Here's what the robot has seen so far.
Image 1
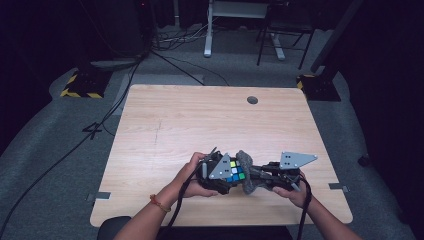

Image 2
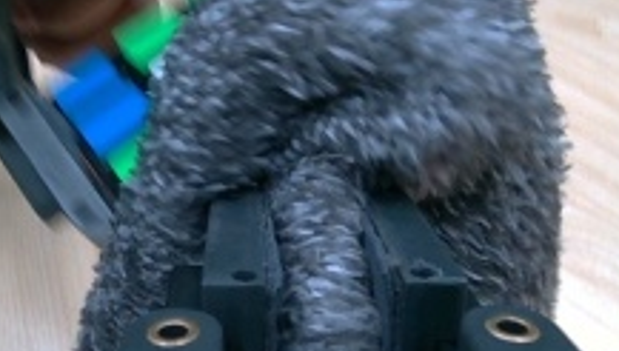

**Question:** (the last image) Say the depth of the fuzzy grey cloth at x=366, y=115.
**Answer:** 90 mm

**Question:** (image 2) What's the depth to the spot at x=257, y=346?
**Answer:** 74 mm

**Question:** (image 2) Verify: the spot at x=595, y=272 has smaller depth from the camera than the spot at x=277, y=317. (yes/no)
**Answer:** no

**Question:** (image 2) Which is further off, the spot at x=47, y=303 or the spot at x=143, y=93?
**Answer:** the spot at x=47, y=303

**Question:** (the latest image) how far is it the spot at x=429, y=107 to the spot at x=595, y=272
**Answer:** 203 mm

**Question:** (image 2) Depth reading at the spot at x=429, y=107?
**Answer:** 89 mm

